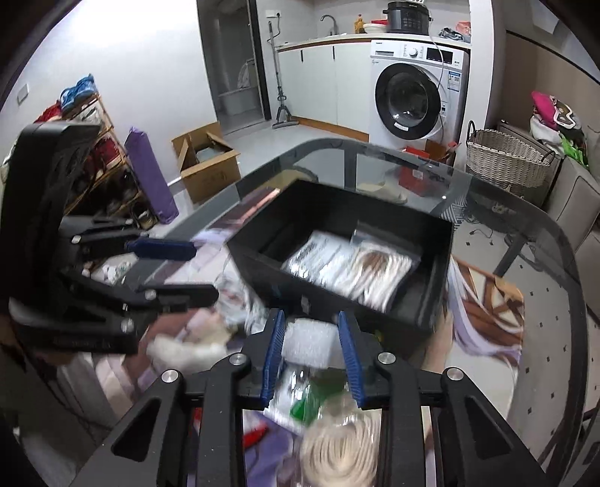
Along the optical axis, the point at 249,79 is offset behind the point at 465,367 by 1606 millimetres.
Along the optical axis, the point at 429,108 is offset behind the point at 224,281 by 623 millimetres.
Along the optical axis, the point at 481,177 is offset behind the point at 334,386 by 596 millimetres.
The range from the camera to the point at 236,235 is 194 millimetres.
